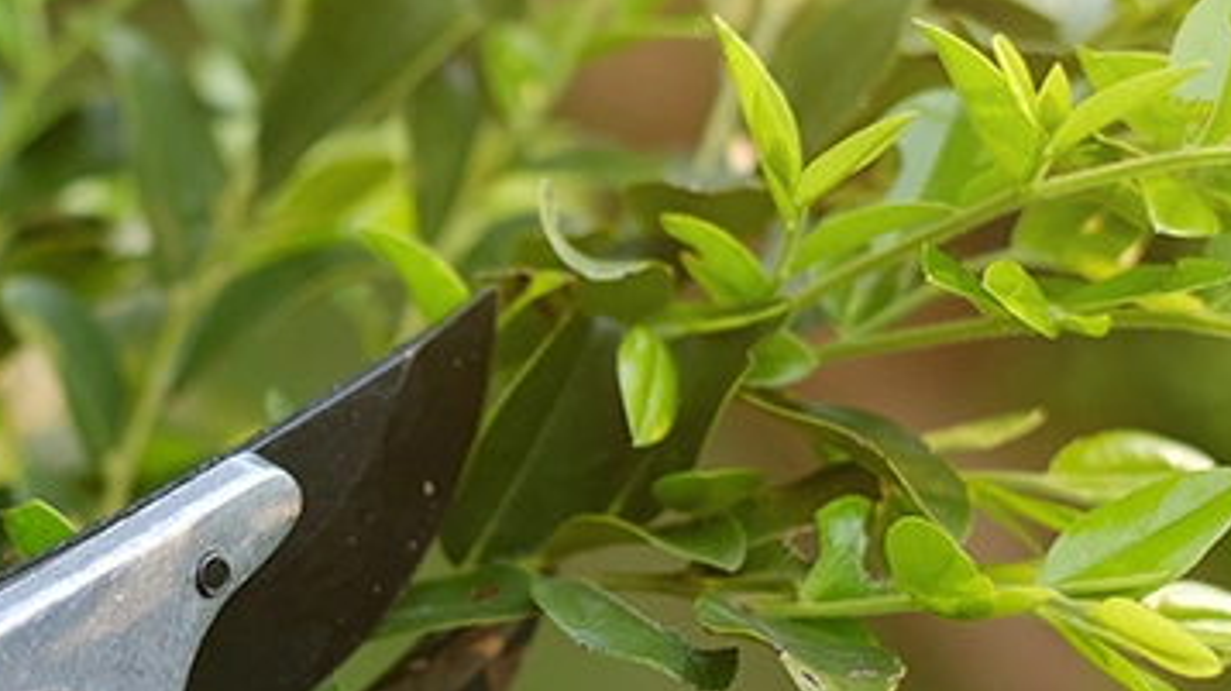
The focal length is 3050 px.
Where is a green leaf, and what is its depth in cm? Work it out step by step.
Location: (166, 152)
Edge pixels: (139, 36), (190, 276)
Apparent size = √((190 - 139)² + (276 - 36)²) = 245 px
True size ≈ 3.0 cm
Distance = focal length × true size / apparent size = 3050 × 3.0 / 245 = 37.3 cm
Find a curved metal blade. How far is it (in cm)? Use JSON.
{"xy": [345, 524], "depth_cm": 28.7}
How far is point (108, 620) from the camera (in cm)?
27.2
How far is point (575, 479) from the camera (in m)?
0.30
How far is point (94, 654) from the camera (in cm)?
27.2
